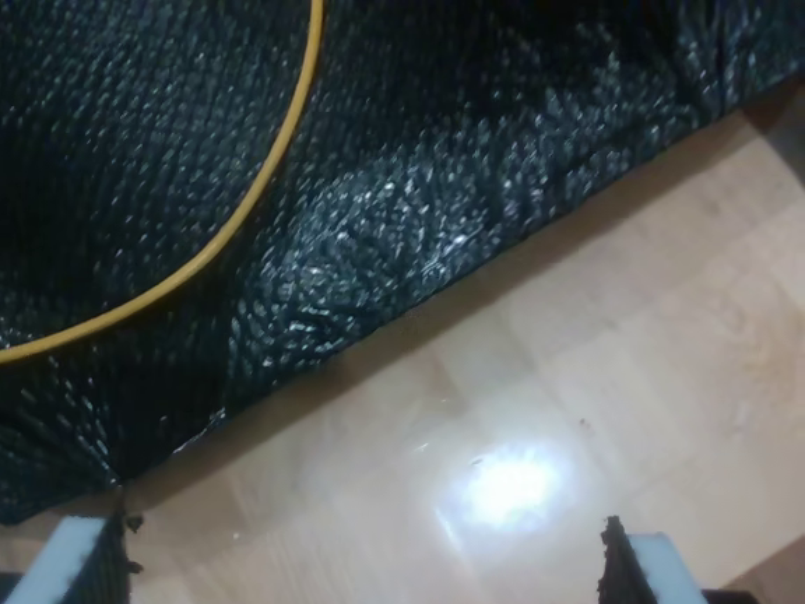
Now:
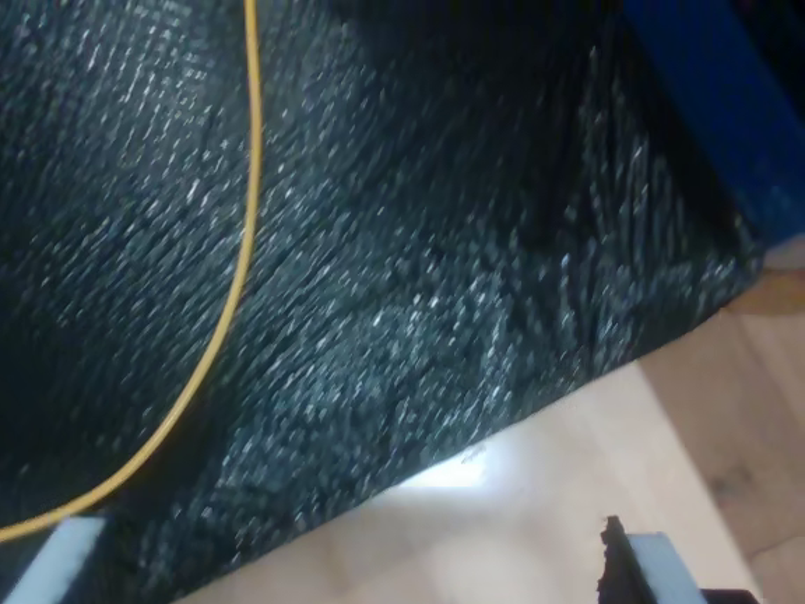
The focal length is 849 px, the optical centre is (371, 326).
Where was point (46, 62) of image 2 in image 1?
out of view
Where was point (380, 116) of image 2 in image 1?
out of view
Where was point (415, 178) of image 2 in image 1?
out of view
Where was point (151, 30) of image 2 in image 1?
out of view
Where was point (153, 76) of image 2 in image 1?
out of view
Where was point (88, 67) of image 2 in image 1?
out of view
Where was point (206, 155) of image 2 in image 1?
out of view
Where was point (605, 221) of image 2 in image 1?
out of view
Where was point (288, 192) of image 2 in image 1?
out of view
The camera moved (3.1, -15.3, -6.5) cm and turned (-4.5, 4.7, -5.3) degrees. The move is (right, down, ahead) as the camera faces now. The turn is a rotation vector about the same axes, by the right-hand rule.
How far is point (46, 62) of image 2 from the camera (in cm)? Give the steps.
Same point in image 1: out of view, so can't triangulate
Estimated depth ≈ 49.4 cm
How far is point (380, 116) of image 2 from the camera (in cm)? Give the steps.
Same point in image 1: out of view, so can't triangulate
Estimated depth ≈ 49.6 cm
